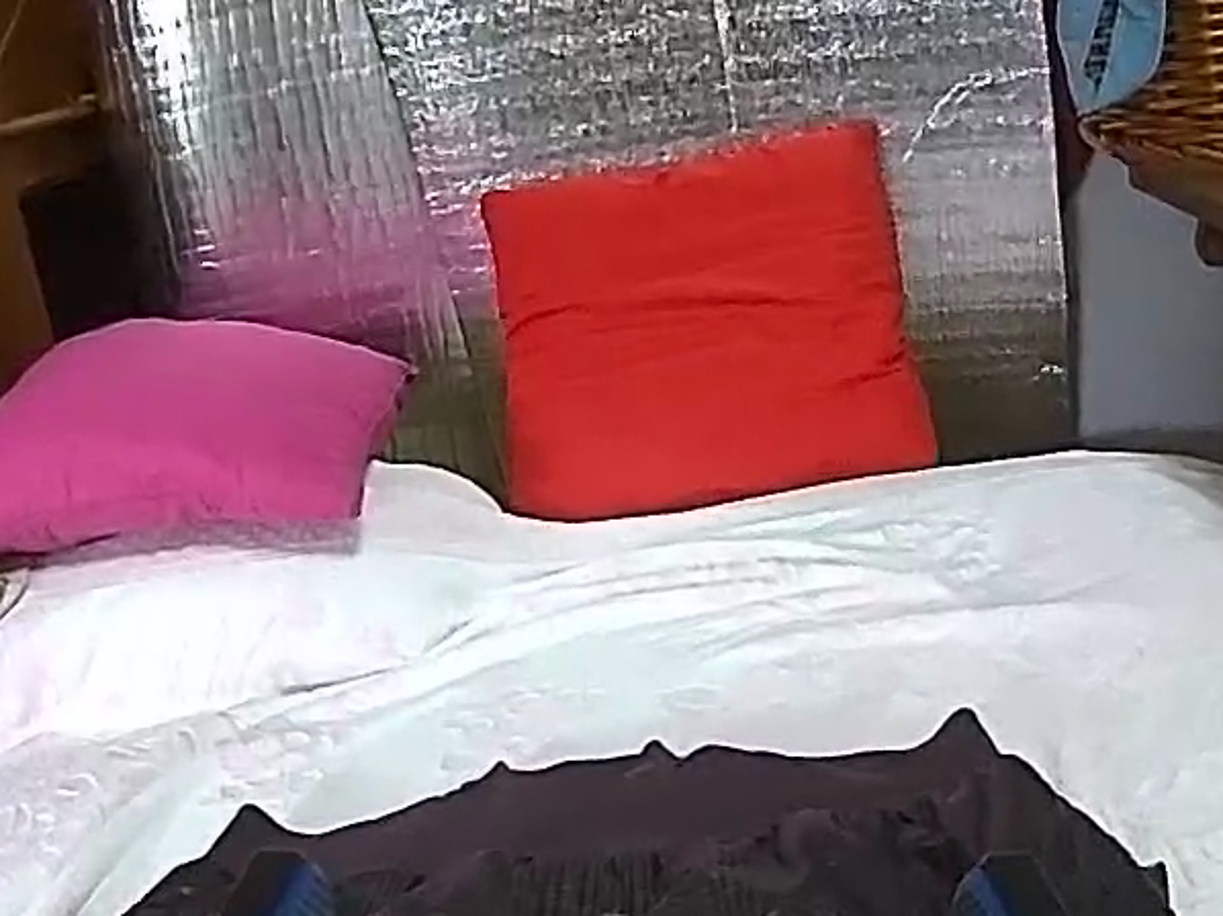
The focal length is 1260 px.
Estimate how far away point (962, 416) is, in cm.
134.4
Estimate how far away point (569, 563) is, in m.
1.010
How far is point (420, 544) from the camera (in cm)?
99.8
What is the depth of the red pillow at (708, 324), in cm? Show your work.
Real size ≈ 38.9 cm
Opposite edges: (507, 359), (900, 291)
Apparent size = √((900 − 507)² + (359 − 291)²) = 399 px
Distance from the camera = focal length × real size / apparent size = 1260 × 38.9 / 399 = 122.8 cm
